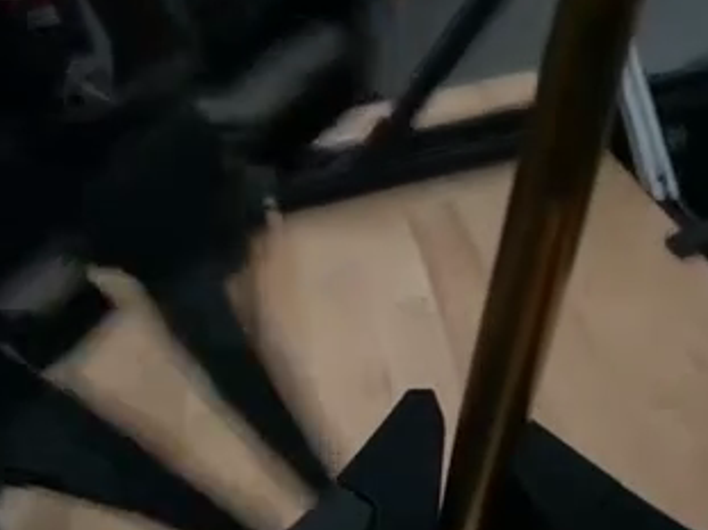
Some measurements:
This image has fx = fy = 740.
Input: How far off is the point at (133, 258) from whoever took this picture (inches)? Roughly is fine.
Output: 5 inches
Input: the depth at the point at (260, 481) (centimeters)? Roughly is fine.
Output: 44 centimeters
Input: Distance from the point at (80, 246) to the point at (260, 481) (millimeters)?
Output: 322 millimeters
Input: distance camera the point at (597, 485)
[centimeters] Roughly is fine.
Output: 7 centimeters
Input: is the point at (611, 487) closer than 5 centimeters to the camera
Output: nope
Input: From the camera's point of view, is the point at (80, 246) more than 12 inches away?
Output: nope
